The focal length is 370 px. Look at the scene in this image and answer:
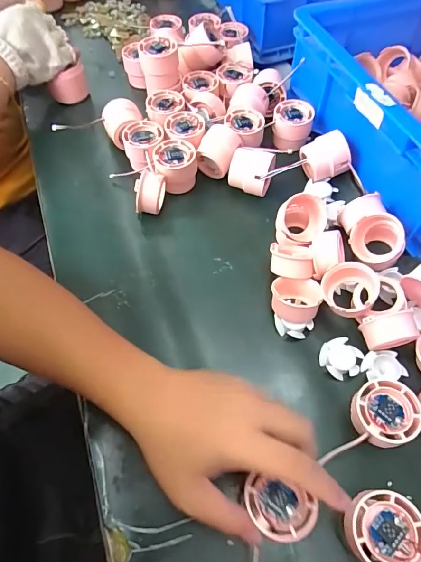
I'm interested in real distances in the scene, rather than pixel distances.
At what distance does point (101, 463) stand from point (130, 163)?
36.2cm

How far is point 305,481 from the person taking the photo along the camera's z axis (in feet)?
0.822

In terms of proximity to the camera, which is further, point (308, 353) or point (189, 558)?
point (308, 353)

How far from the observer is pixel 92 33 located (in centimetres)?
72.7

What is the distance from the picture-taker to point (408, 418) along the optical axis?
31.4cm

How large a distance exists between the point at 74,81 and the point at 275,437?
58.7cm

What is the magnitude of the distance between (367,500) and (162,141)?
443mm

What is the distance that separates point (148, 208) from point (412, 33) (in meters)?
0.484

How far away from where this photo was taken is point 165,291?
1.382ft

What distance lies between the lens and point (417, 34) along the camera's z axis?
0.572m

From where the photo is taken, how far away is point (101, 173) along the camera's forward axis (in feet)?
1.695

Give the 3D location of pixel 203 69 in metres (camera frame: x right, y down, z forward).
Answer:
(-0.010, -0.323, 0.579)

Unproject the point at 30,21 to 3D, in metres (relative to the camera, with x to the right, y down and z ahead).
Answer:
(-0.251, -0.363, 0.533)

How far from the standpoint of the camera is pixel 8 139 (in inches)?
25.76

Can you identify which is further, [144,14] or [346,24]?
[144,14]

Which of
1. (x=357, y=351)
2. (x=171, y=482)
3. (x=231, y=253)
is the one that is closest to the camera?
(x=171, y=482)

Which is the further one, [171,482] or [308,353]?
[308,353]

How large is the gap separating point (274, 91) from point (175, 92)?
14.1 cm

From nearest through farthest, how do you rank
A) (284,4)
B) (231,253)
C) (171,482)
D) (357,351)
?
(171,482) < (357,351) < (231,253) < (284,4)

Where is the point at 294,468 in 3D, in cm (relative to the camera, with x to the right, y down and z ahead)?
(5.7, 12.8, 25.2)

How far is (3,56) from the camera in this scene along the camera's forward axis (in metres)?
0.504

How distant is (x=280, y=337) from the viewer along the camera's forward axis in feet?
1.303

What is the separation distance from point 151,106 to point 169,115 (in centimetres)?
3.7
